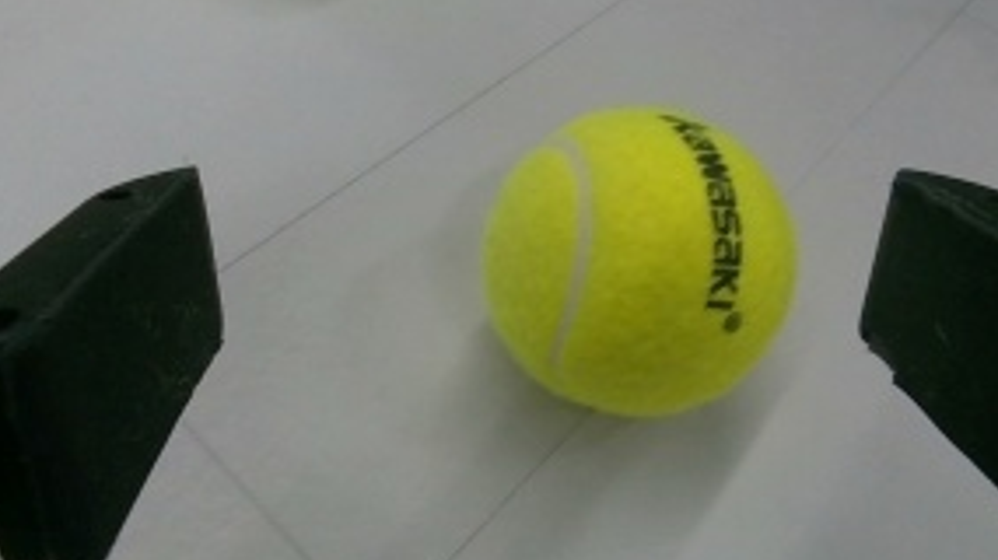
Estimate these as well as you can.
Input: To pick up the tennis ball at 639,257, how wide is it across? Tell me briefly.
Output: Best guess: 0.061 metres.
